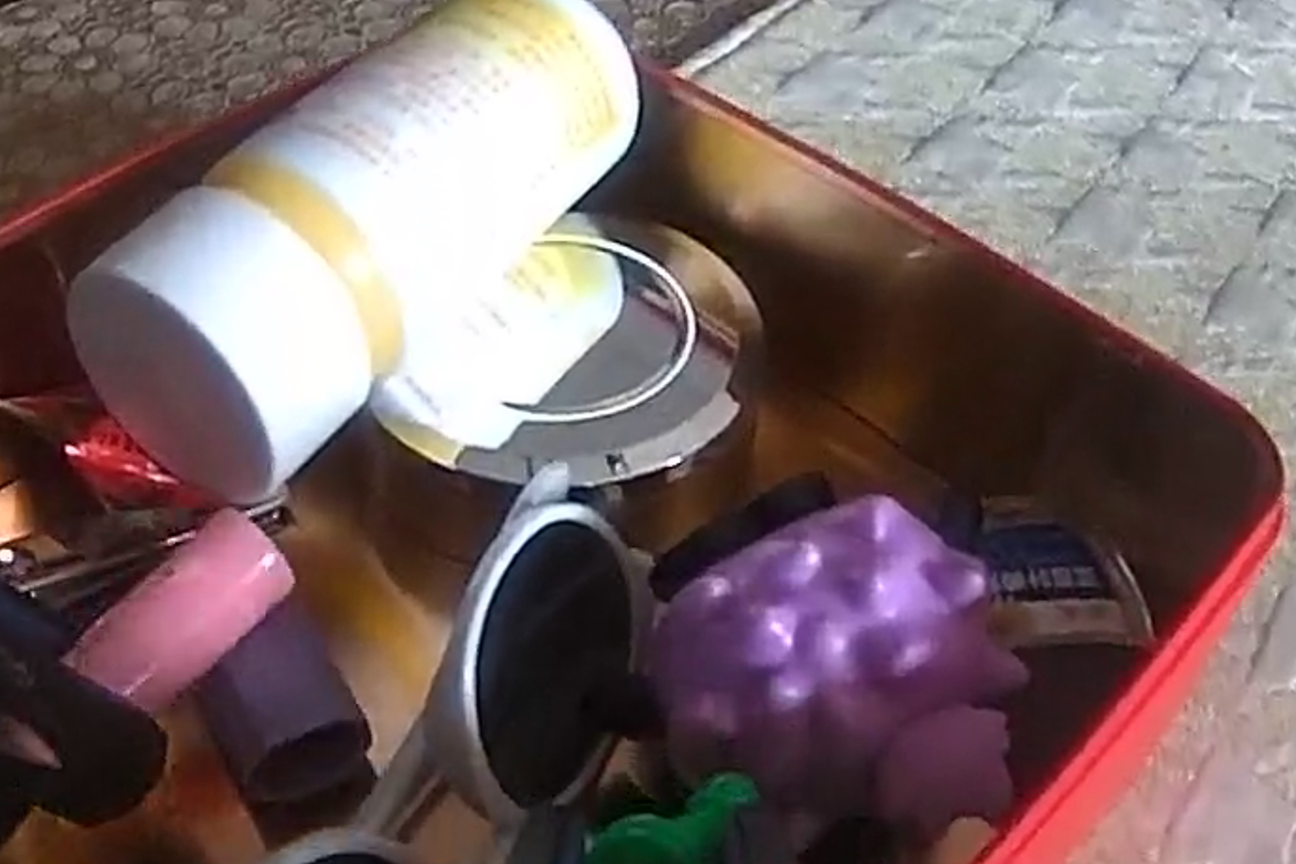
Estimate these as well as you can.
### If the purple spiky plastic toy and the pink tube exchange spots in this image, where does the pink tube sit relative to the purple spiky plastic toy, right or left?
Right.

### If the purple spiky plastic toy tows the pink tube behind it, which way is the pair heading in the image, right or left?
Right.

